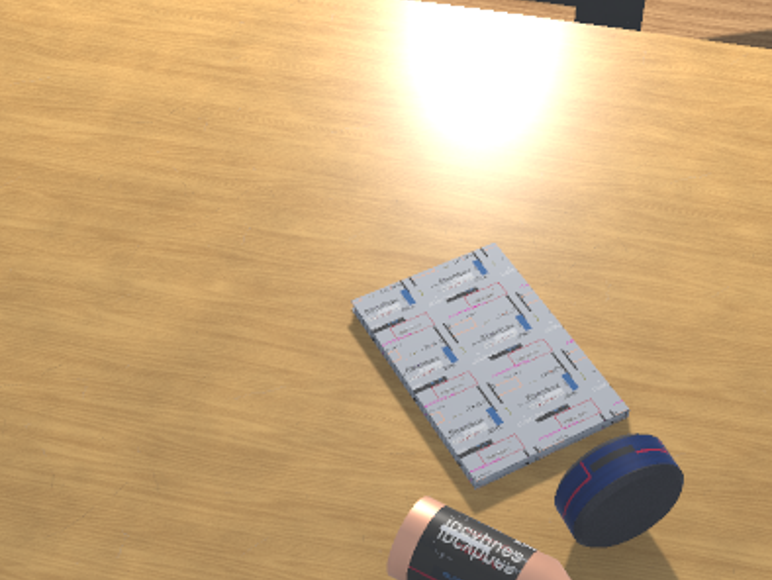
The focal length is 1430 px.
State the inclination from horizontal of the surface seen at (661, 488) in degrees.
90 deg

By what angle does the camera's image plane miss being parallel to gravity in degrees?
49 deg

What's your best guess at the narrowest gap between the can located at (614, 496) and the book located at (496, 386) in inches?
2.1 inches

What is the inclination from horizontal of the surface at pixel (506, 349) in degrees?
0 deg

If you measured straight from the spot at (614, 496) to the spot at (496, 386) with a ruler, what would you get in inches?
6.5 inches

